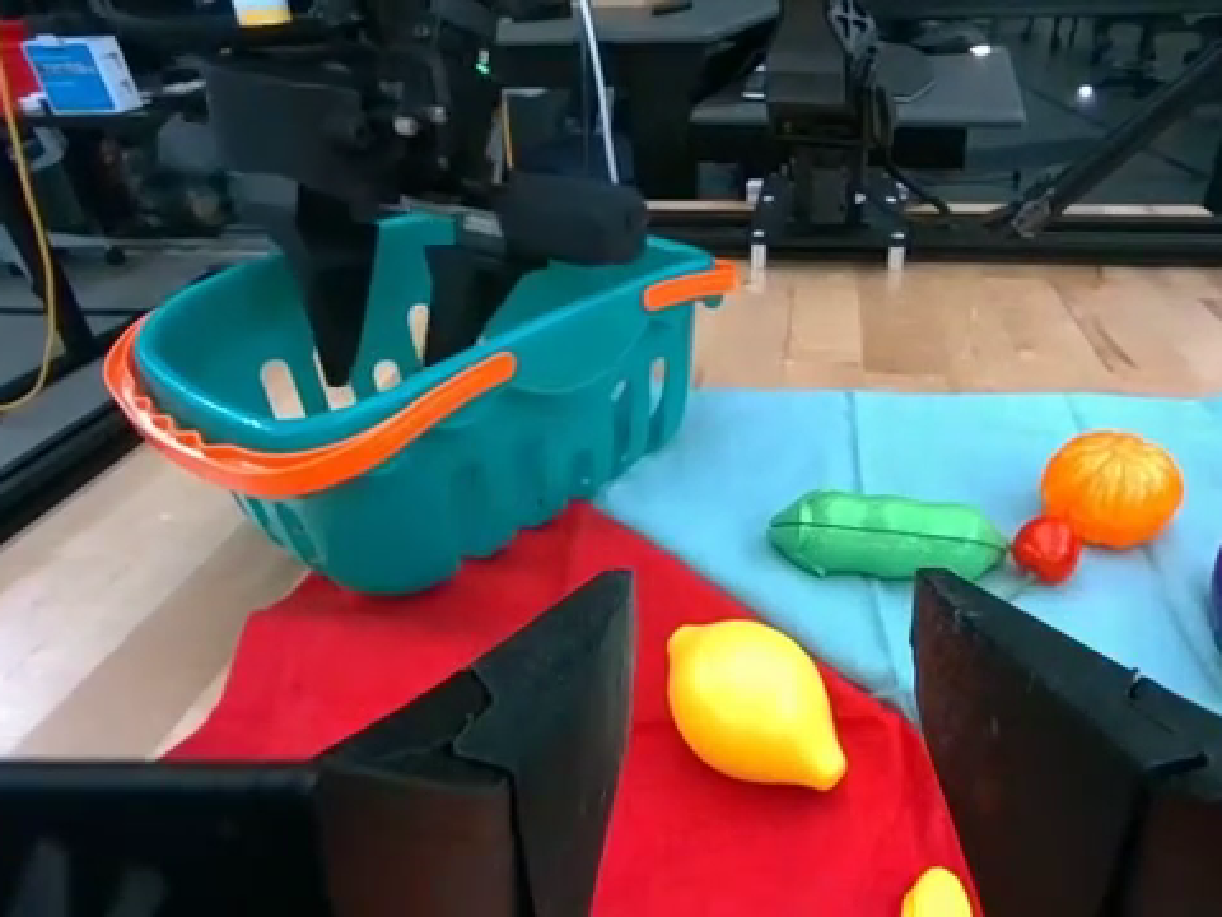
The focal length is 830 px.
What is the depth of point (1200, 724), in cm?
6.6
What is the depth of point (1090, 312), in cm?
54.9
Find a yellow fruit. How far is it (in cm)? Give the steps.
Pixel: (749, 701)
Edges: (670, 704), (828, 704)
Apparent span = 828 - 670 = 158 px
True span ~ 4.5 cm
Distance from the camera = focal length * true span / apparent span = 830 * 4.5 / 158 = 23.6 cm
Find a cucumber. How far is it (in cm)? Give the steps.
Pixel: (843, 533)
Edges: (769, 529), (1005, 544)
Apparent span = sqrt((1005 - 769)**2 + (544 - 529)**2) = 236 px
True span ~ 8.9 cm
Distance from the camera = focal length * true span / apparent span = 830 * 8.9 / 236 = 31.3 cm
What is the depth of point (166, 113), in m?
1.809
